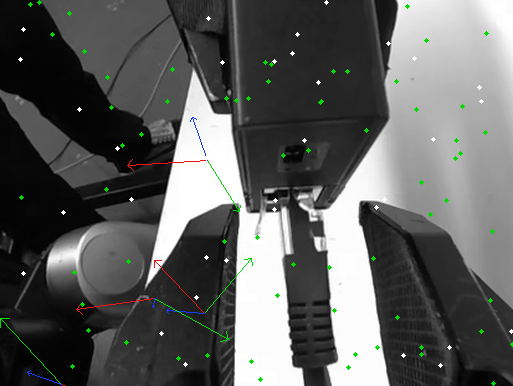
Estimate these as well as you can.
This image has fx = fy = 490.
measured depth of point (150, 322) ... 6.4 centimetres
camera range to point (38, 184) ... 88.2 centimetres
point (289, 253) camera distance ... 11.0 centimetres
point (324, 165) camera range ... 8.5 centimetres
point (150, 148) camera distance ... 114.0 centimetres
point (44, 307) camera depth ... 42.0 centimetres
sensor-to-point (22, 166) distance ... 84.1 centimetres
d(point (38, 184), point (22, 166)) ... 5.3 centimetres
